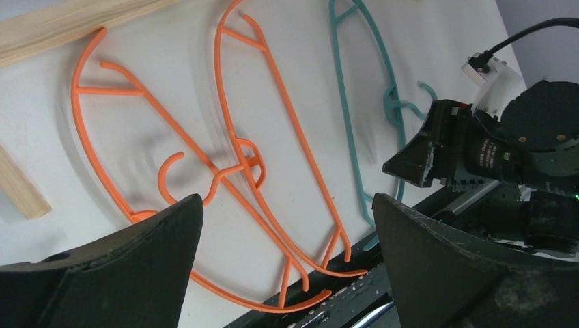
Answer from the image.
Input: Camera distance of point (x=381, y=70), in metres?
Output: 0.443 metres
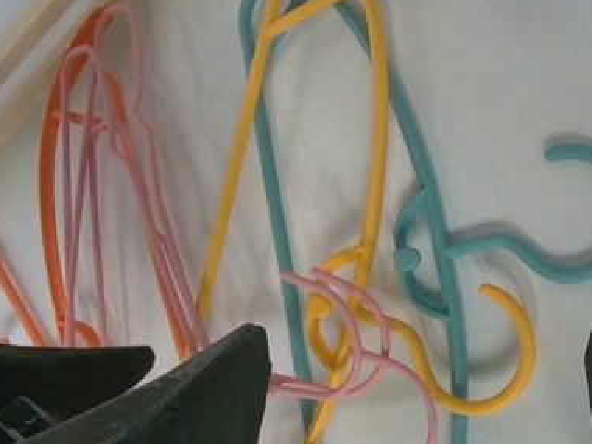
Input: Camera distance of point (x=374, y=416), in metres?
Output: 0.325 metres
